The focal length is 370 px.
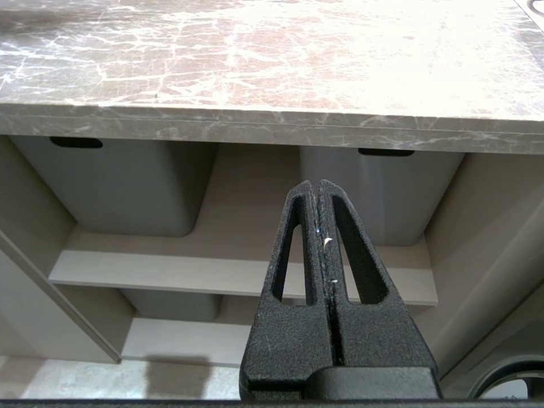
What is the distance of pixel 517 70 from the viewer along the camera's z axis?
1.109ft

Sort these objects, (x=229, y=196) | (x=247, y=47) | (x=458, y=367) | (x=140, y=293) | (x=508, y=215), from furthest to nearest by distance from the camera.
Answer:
(x=140, y=293) > (x=229, y=196) > (x=458, y=367) > (x=508, y=215) > (x=247, y=47)

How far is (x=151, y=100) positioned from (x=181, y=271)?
43.2cm

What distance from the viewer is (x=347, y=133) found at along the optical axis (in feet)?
1.024

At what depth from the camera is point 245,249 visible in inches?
28.15

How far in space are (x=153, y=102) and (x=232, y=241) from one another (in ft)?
1.459

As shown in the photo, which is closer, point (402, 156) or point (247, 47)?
point (247, 47)

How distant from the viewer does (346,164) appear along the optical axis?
0.531 metres

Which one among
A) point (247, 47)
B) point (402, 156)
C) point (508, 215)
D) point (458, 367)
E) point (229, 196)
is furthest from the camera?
point (229, 196)

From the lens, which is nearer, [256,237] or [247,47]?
[247,47]

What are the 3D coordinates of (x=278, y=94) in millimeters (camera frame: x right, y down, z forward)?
(5, -95, 316)

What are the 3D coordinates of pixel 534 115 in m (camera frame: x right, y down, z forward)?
(0.216, -0.073, 0.291)

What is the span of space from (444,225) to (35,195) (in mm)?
699

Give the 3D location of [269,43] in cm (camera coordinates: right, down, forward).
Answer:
(-0.3, -16.7, 38.2)

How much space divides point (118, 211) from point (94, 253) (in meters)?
0.110

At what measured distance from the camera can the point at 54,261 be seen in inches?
27.19

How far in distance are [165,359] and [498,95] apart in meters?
0.982

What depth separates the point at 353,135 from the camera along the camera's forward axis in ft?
1.029

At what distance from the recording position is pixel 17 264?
2.021 ft

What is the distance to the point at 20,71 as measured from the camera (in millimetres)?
357

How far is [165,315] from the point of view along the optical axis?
3.335 ft

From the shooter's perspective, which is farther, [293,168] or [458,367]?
[293,168]

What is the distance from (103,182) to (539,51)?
0.613 metres
